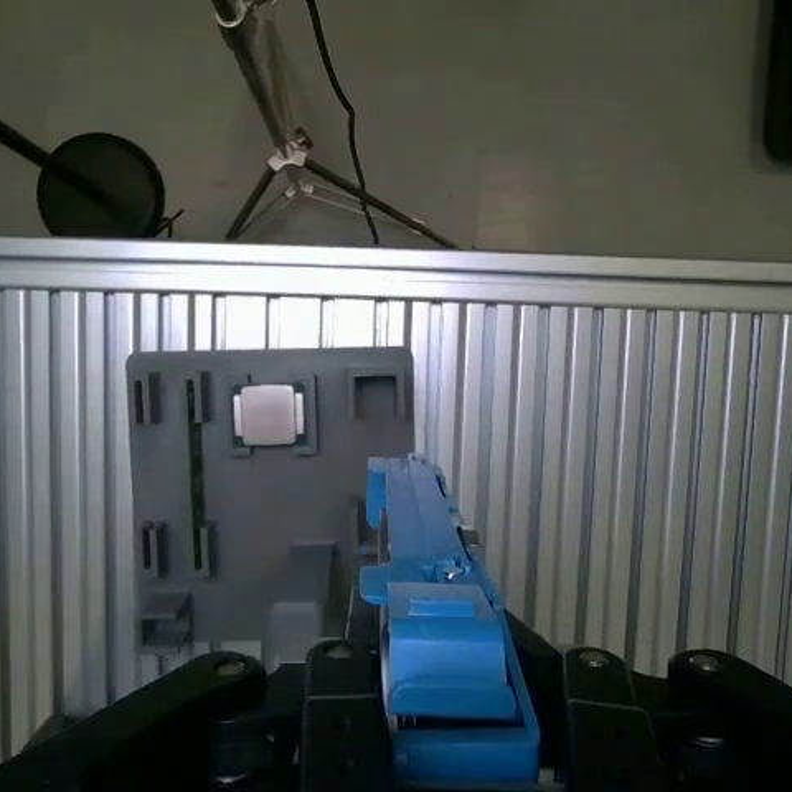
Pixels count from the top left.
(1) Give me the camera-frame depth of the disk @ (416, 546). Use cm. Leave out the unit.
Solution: 16.0
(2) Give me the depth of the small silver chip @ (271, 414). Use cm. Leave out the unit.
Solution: 46.0
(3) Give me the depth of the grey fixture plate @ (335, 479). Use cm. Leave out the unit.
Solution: 47.3
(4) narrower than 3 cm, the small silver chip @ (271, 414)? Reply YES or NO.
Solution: NO
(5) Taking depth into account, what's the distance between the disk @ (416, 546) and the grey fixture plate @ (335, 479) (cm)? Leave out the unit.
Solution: 31.6
